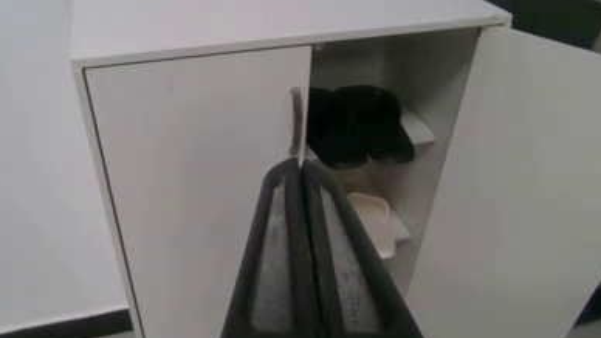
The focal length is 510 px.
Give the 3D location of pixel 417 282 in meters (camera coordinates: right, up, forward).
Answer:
(0.230, -0.227, 1.021)

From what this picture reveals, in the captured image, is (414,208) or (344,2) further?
(414,208)

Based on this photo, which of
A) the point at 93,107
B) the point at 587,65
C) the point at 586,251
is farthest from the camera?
the point at 586,251

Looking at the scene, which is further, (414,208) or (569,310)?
(414,208)

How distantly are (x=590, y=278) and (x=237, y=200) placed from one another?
1.710 ft

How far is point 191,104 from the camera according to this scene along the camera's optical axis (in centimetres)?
61.6

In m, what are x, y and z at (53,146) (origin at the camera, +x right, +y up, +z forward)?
(-0.459, 0.042, 0.913)

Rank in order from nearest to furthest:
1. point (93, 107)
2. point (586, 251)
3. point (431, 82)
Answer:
point (93, 107) < point (586, 251) < point (431, 82)

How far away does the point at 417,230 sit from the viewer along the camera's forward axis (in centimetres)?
100.8

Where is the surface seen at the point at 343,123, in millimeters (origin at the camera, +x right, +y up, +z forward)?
(70, 77, 883)

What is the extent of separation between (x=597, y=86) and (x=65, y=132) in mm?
832

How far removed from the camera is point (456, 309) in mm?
973

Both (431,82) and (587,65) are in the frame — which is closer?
(587,65)

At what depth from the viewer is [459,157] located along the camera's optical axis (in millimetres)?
845

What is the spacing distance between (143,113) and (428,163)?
54.5 centimetres

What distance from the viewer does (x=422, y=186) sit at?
3.187ft

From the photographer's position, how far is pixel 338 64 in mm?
1030

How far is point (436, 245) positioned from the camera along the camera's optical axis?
3.112 ft

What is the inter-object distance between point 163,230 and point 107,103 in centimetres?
21.2

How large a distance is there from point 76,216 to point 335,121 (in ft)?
1.851

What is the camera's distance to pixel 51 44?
0.818 metres

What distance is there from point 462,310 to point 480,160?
31.3 cm

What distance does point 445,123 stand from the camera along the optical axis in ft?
2.876
